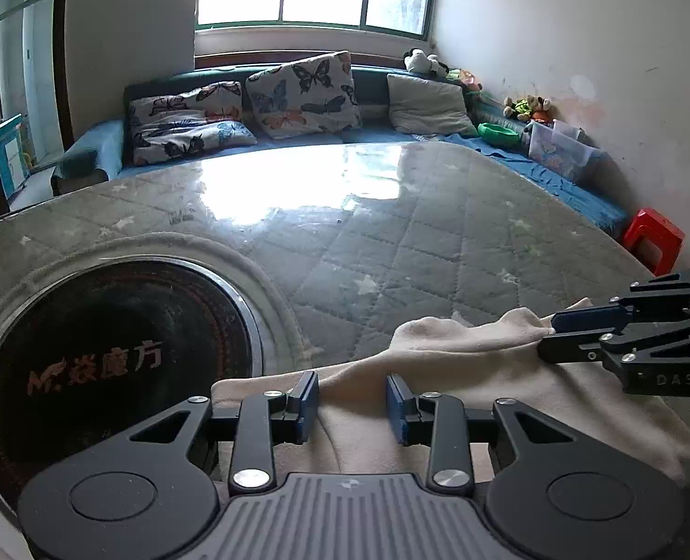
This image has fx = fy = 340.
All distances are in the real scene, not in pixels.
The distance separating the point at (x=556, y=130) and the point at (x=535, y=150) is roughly 0.200 m.
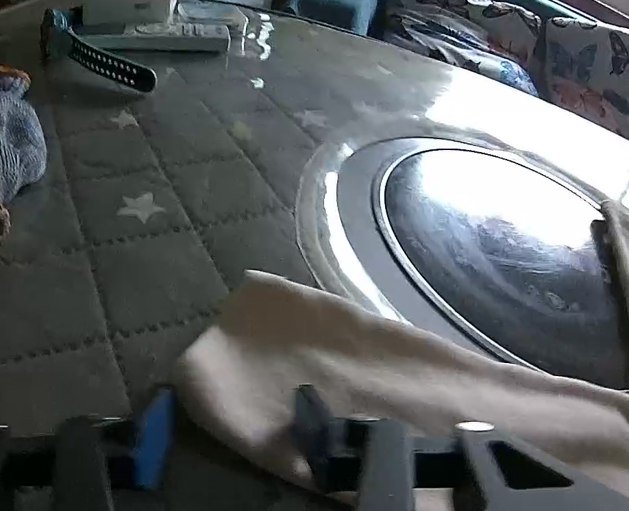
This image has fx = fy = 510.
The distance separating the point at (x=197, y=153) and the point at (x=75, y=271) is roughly 0.119 m.
